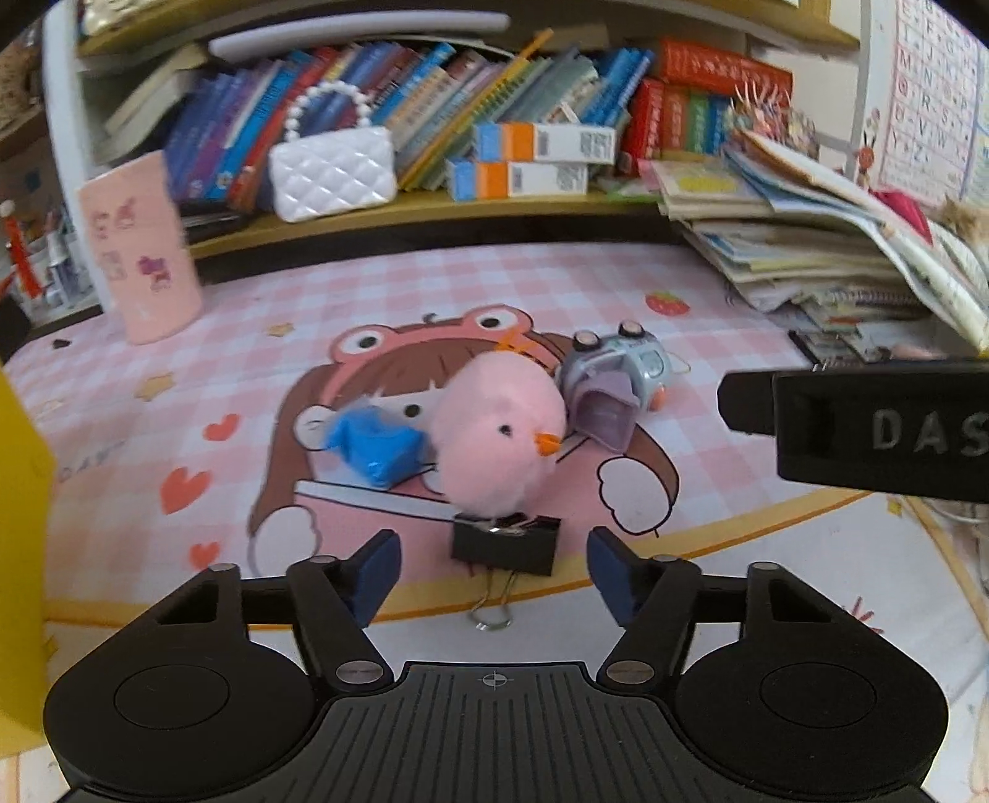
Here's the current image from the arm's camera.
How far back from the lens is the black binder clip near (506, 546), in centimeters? 17.1 cm
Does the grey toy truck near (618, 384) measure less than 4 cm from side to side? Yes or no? no
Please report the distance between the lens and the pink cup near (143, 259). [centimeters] 27.8 cm
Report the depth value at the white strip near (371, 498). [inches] 8.1 in
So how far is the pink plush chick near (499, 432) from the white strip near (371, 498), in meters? 0.076 m
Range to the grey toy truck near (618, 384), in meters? 0.213 m
